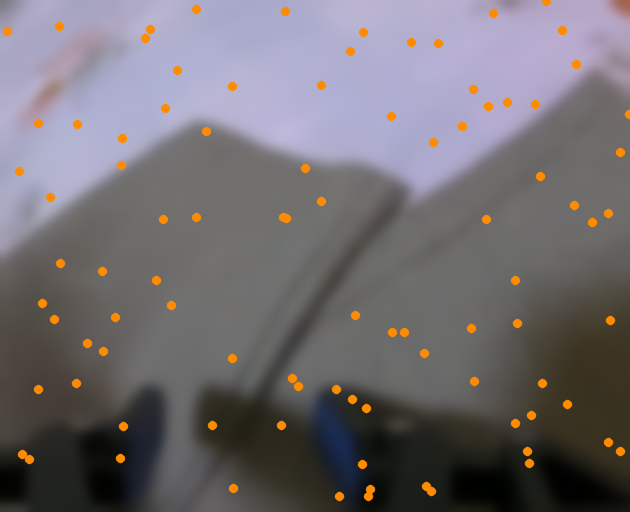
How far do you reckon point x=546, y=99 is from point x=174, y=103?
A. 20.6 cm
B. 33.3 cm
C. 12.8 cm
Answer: A
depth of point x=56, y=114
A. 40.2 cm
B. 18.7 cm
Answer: A
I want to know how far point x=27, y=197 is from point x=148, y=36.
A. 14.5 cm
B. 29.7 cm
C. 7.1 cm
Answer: A
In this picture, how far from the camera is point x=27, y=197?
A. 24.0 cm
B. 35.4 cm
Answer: B
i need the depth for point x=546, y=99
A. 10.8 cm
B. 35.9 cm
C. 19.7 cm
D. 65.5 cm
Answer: C
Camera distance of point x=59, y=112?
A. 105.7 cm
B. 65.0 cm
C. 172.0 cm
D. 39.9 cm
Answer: D
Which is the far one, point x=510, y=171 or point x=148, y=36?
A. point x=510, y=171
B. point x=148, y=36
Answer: B
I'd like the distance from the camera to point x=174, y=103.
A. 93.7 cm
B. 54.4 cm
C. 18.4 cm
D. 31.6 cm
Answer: D
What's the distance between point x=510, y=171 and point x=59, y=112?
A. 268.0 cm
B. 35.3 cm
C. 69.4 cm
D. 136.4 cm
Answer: B
